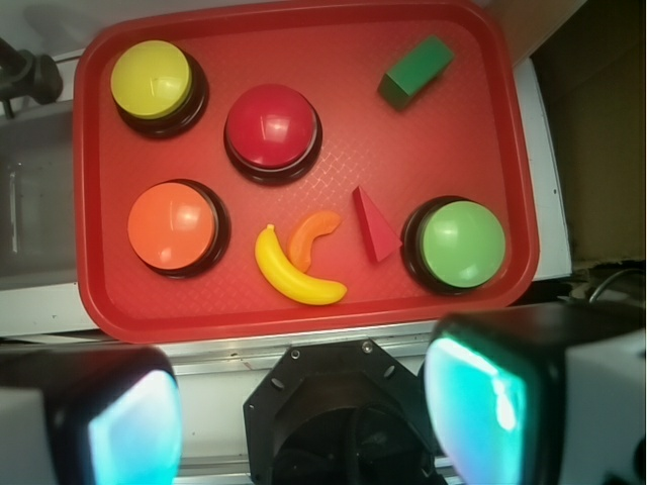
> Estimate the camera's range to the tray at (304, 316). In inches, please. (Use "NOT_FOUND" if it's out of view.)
approx. 11.2 inches
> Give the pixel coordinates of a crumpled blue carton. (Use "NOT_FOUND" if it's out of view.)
NOT_FOUND
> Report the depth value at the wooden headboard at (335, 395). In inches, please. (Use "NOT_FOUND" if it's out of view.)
NOT_FOUND
